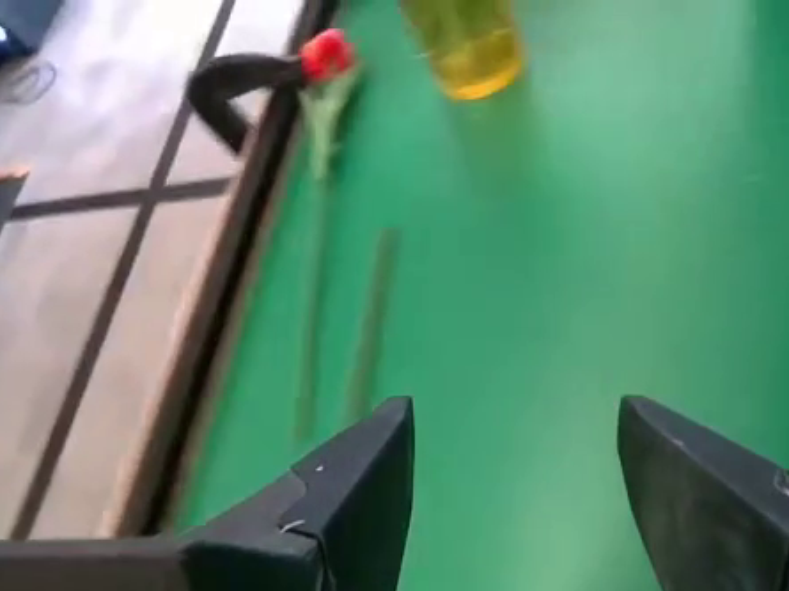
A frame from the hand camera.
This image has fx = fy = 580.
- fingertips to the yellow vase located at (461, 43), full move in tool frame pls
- left: 0.5 in, up: 3.9 in and forward: 11.9 in
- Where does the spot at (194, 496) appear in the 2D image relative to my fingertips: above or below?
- below
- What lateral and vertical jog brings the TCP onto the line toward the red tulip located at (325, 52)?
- left: 4.4 in and up: 4.0 in
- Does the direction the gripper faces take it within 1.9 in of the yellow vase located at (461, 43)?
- no
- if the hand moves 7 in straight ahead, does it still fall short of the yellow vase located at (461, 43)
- yes
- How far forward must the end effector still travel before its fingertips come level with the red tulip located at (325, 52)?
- 14.4 in
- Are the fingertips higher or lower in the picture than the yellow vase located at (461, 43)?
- lower
